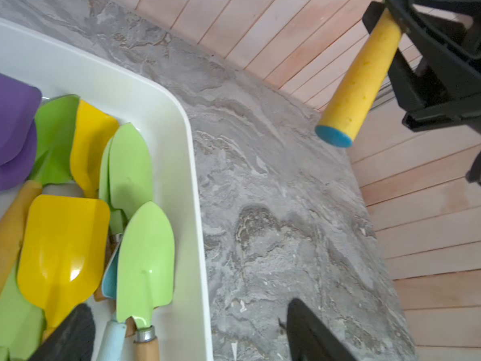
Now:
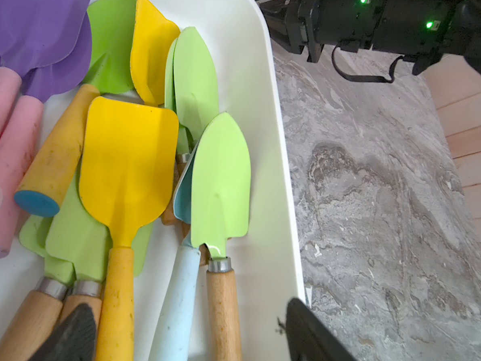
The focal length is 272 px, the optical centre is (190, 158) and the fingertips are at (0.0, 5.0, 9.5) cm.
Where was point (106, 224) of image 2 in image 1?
[41, 307]
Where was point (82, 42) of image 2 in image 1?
[28, 143]
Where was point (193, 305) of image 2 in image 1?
out of view
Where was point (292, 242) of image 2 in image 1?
[203, 313]
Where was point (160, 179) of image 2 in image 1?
[93, 261]
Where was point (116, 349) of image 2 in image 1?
out of view
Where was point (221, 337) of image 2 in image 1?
out of view
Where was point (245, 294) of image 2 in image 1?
[169, 358]
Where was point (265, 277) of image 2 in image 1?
[185, 342]
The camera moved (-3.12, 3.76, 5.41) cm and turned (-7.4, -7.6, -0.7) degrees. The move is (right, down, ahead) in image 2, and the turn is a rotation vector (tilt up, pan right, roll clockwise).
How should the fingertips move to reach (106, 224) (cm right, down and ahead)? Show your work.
Same point in image 1: (41, 307)
Lens distortion: small, but non-square pixels can throw off triangulation
Depth by eye ~ 19.1 cm
Right of the camera ~ -5.9 cm
Down from the camera ~ 4.3 cm
Offset = (right, down, depth) - fingertips = (-5.9, 4.3, 19.1) - (0.0, 5.0, 9.5) = (-5.9, -0.7, 9.6) cm
Between the fingers? no
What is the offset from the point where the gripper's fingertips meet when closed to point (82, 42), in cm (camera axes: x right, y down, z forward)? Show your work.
Same point in image 1: (28, 143)
Lens distortion: small, but non-square pixels can throw off triangulation
Depth by eye ~ 21.2 cm
Right of the camera ~ -8.4 cm
Down from the camera ~ -8.5 cm
Offset = (right, down, depth) - fingertips = (-8.4, -8.5, 21.2) - (0.0, 5.0, 9.5) = (-8.4, -13.5, 11.7) cm
Between the fingers? no
